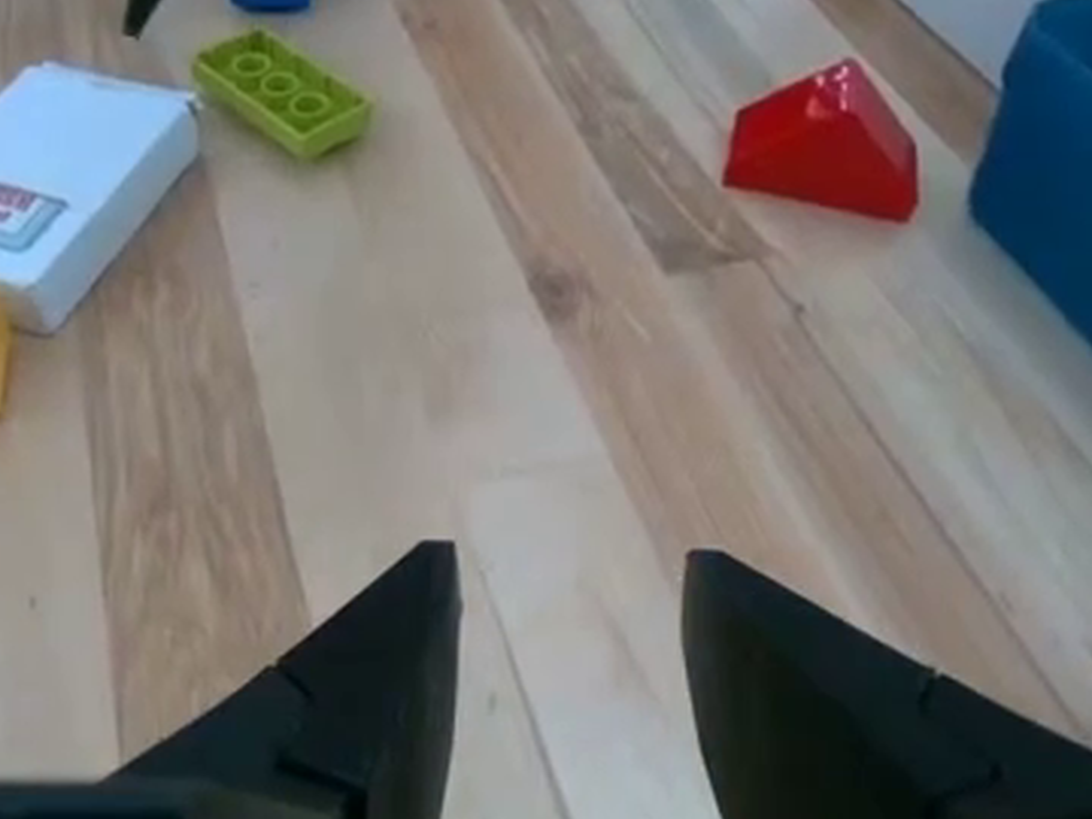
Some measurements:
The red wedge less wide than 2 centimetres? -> No
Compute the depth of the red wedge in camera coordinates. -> 32.2 centimetres
